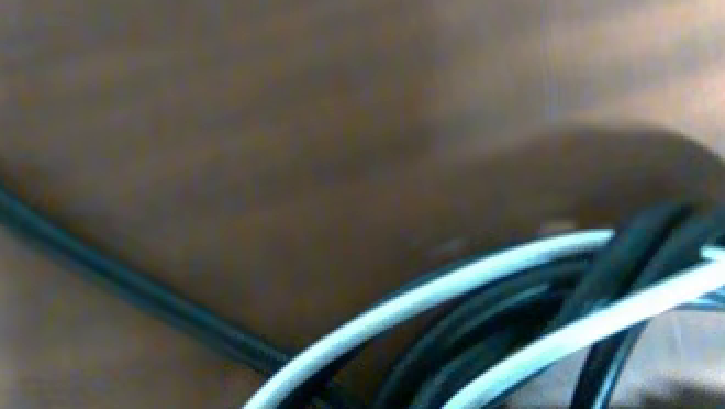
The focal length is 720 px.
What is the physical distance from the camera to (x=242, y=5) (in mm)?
104

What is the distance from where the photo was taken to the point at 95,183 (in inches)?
4.15

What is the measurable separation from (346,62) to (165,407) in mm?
58

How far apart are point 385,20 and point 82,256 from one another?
0.055 m

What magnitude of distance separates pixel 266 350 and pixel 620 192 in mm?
58

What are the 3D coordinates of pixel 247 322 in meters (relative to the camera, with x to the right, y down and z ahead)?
(-0.017, 0.017, 0.107)

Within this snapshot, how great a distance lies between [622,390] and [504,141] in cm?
4.3

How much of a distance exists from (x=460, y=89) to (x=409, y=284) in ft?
0.098

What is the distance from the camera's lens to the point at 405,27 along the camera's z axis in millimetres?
105

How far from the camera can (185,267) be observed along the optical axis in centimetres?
10.6

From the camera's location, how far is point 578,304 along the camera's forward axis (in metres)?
0.094

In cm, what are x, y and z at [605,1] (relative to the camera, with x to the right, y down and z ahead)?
(3.6, -3.0, 10.5)

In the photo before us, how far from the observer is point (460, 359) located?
0.099 metres

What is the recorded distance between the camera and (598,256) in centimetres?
9.8

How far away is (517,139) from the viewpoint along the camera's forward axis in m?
0.106

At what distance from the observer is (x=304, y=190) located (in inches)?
4.17

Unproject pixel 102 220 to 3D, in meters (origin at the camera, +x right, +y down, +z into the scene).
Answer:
(-0.038, 0.002, 0.106)

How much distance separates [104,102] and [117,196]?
0.014 meters
